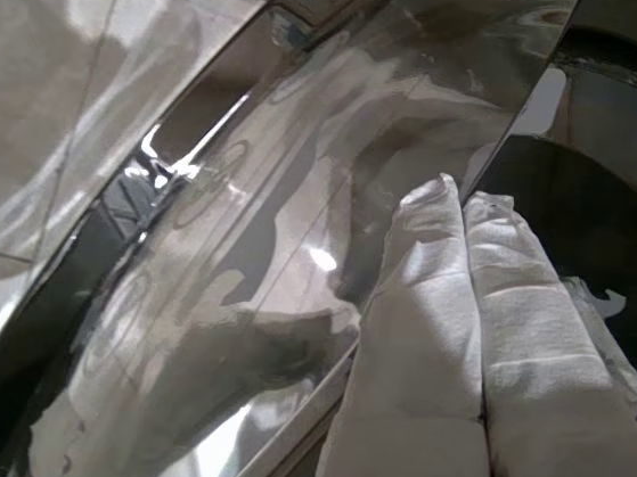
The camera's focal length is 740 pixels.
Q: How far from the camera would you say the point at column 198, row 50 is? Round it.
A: approximately 93cm
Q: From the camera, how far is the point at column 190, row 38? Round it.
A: approximately 93cm
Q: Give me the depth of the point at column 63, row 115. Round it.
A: approximately 88cm
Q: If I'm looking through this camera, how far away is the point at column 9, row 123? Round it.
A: approximately 86cm
